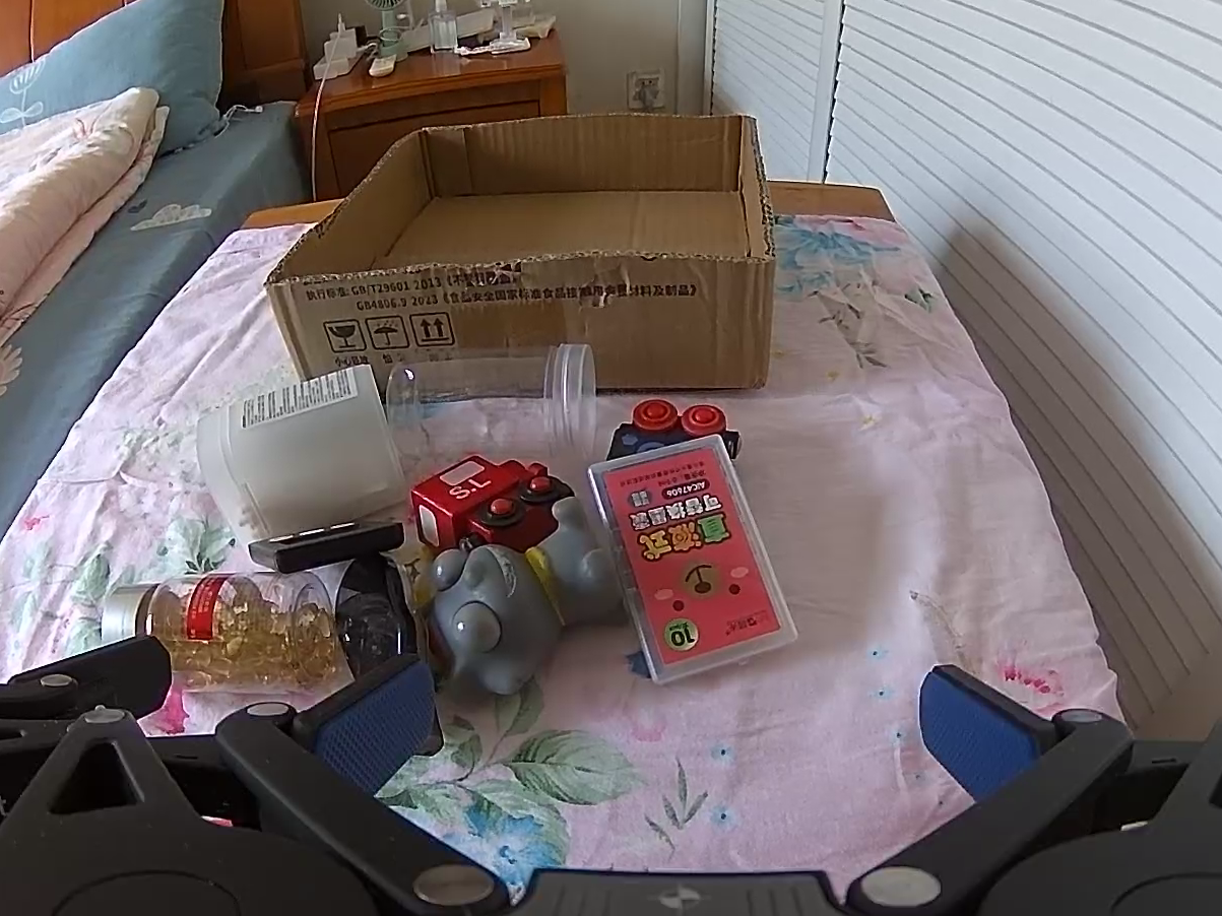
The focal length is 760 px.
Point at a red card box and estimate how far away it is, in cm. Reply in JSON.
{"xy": [696, 558], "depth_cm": 28.3}
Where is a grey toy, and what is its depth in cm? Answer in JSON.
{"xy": [503, 608], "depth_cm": 25.0}
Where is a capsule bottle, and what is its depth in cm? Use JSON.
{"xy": [229, 634], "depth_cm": 23.6}
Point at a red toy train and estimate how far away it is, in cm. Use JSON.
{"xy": [488, 502], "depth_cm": 29.6}
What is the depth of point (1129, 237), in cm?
42.3
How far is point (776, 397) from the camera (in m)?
0.385
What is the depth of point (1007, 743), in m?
0.099
